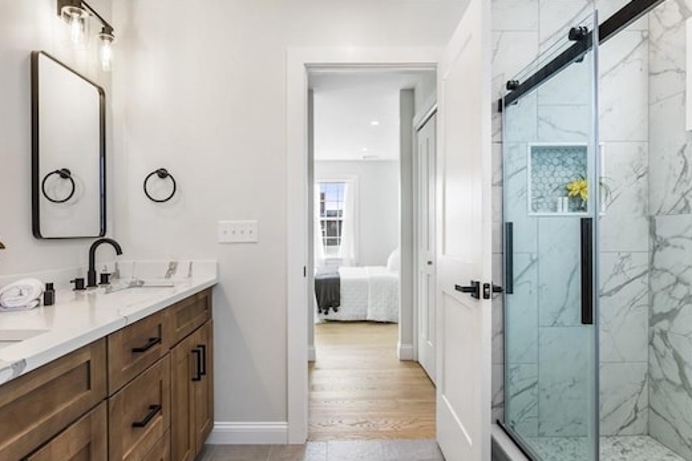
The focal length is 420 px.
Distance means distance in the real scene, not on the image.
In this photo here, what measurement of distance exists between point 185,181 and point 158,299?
948 millimetres

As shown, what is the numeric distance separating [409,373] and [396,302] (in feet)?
6.31

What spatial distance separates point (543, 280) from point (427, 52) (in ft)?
4.34

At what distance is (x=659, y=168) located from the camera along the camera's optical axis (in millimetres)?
2226

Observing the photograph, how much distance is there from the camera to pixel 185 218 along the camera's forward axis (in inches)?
89.8

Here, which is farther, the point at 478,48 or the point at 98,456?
the point at 478,48

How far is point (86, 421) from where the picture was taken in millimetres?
1049

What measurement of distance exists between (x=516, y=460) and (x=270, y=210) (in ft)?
5.50

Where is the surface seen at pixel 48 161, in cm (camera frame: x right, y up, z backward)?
(-123, 29, -173)

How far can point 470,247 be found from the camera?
169 cm

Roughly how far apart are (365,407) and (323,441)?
53 cm

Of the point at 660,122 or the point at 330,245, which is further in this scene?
the point at 330,245

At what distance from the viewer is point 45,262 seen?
1.73 m

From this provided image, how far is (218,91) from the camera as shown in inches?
90.1

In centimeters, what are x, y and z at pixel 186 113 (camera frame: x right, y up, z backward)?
(-87, 63, -228)

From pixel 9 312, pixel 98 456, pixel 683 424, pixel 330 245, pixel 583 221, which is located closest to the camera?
pixel 98 456

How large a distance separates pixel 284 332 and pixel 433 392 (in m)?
1.33

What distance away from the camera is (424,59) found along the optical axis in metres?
2.30

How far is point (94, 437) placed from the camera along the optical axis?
108 centimetres

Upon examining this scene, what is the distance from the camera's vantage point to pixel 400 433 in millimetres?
2396

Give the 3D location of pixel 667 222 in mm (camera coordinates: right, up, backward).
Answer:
(1620, 39, -2186)

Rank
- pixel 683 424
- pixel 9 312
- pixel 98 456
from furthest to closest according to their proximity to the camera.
pixel 683 424
pixel 9 312
pixel 98 456

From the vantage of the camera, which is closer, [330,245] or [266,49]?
[266,49]
